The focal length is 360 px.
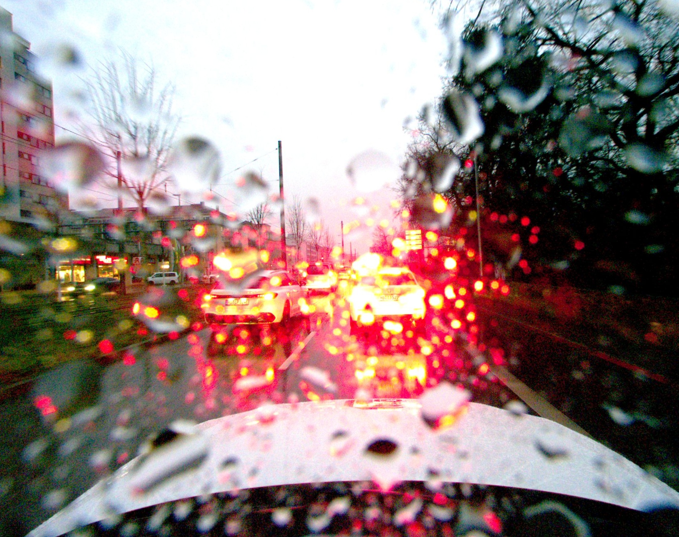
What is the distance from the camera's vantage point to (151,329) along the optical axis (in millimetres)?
8847

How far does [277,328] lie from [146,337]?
2650mm

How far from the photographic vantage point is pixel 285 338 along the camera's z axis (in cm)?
803

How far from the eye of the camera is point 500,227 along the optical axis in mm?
12814

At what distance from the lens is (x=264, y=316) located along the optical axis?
26.2ft

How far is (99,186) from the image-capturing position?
32.0 feet

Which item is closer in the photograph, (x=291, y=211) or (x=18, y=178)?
(x=291, y=211)

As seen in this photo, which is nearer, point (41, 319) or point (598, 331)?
point (598, 331)

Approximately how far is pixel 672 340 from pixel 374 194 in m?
36.4

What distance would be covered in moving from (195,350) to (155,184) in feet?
15.6

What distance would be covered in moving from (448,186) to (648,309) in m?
14.8

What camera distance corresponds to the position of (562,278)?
10886 millimetres

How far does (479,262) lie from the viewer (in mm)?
19585

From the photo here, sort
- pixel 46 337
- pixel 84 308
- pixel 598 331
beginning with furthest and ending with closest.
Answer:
pixel 84 308
pixel 46 337
pixel 598 331

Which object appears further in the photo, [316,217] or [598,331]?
[316,217]

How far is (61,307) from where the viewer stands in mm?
17112

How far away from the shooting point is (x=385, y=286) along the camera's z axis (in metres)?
7.92

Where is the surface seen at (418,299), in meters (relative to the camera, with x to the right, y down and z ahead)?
(1.79, 0.68, 7.88)

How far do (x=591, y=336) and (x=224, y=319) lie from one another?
771 cm

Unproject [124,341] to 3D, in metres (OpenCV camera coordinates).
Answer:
(-4.14, 1.38, 7.34)

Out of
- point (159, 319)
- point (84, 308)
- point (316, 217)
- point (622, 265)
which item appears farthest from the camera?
point (316, 217)

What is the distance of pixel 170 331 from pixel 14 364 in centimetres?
261

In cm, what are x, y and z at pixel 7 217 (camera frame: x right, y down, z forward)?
(-3883, -596, 4555)
